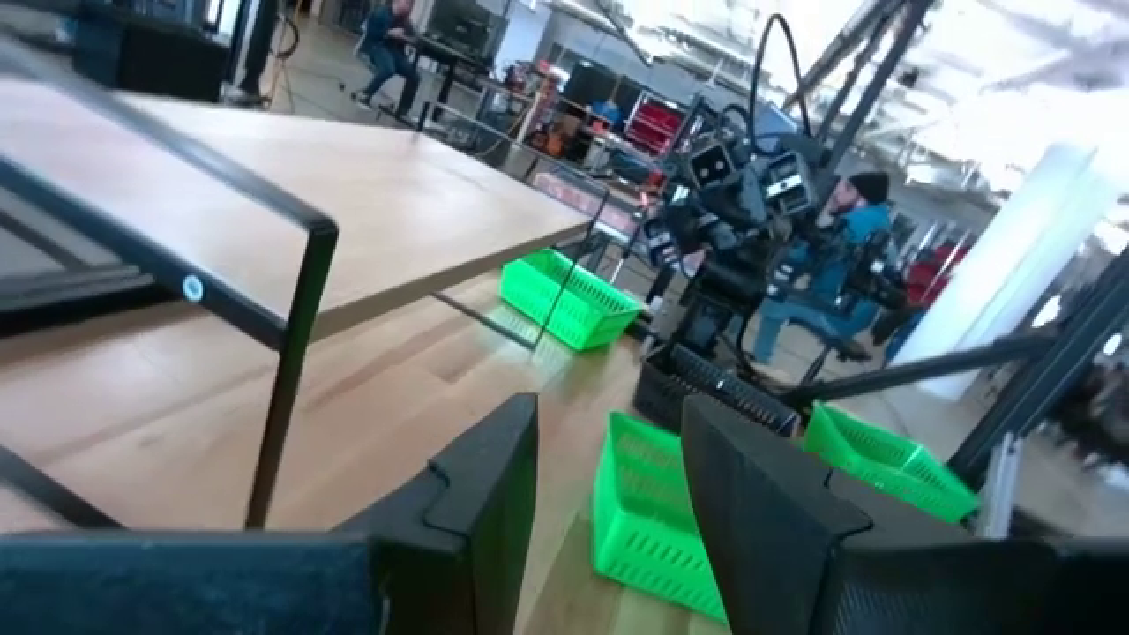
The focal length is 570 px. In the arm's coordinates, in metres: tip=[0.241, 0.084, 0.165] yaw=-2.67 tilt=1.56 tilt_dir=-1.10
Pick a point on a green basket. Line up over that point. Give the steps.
Green basket: pixel (648, 549)
Going straight down, the gripper lands: below the picture
Offset right in the picture ≈ 0.110 m
Offset up in the picture ≈ 0.170 m
Picture right, in the arm's axes = (cos(yaw), sin(yaw)) = (cos(-2.67), sin(-2.67)) = (-0.891, -0.454)
Picture up, in the arm's axes = (-sin(yaw), cos(yaw)) = (0.454, -0.891)
Move = offset right × picture right + offset up × picture up = 0.110 × (-0.891, -0.454) + 0.170 × (0.454, -0.891) = (-0.021, -0.201) m
Target = tip + move = (0.241, 0.084) + (-0.021, -0.201) = (0.220, -0.117) m
Distance to move = √((-0.021)² + (-0.201)²) = 0.202 m
Lined up before moving (within 0.02 m)? 0.202 ≥ 0.02, so no
